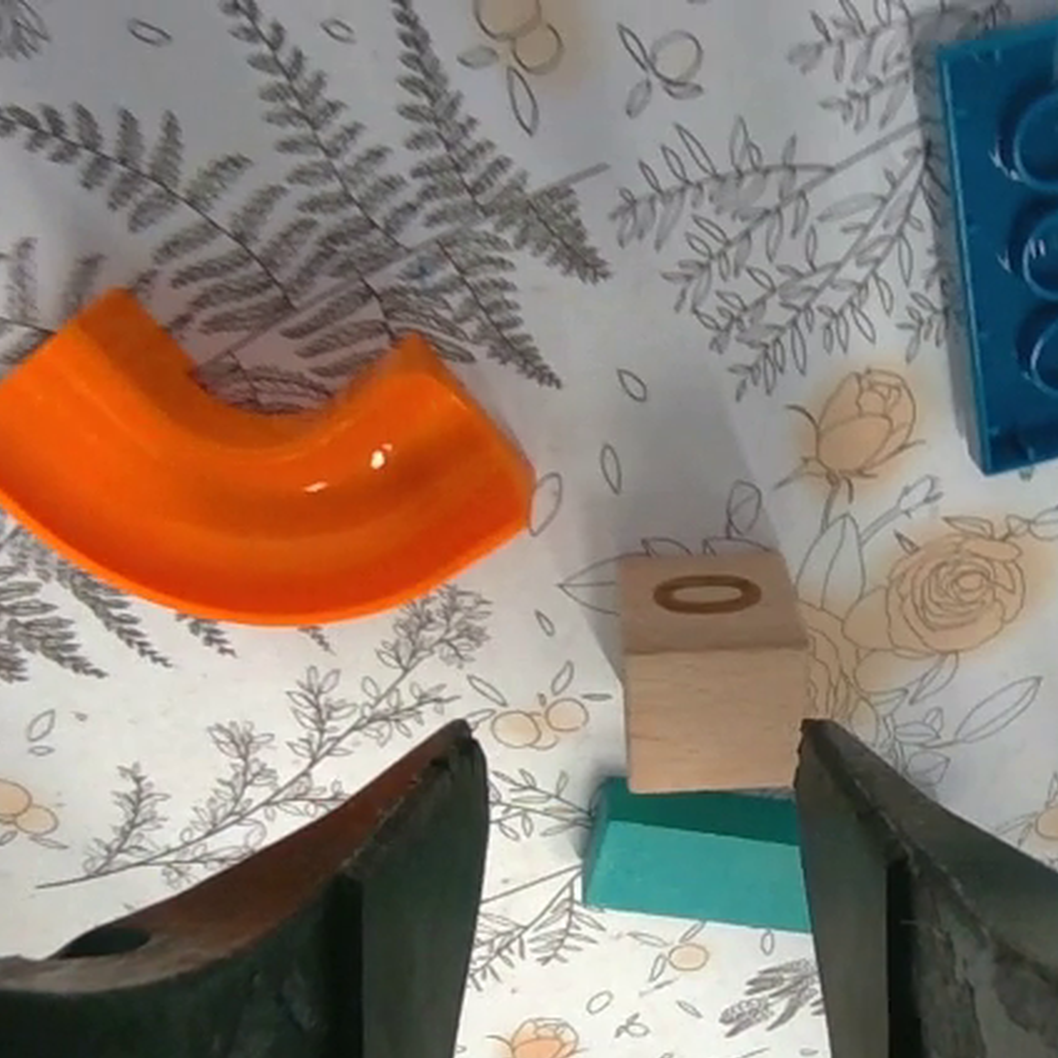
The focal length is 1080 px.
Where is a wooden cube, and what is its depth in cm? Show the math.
Location: (712, 635)
Endpoints: (710, 557), (721, 789)
Span in pixels = sqrt((721 - 710)**2 + (789 - 557)**2) = 232 px
True span ~ 4.0 cm
Depth = focal length * true span / span in pixels = 1080 * 4.0 / 232 = 18.6 cm
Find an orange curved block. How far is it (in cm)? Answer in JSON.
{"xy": [258, 517], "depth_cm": 17.3}
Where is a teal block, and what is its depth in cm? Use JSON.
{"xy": [692, 854], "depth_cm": 21.7}
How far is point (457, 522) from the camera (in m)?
0.173
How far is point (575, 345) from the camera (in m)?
0.173
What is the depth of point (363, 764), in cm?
21.6
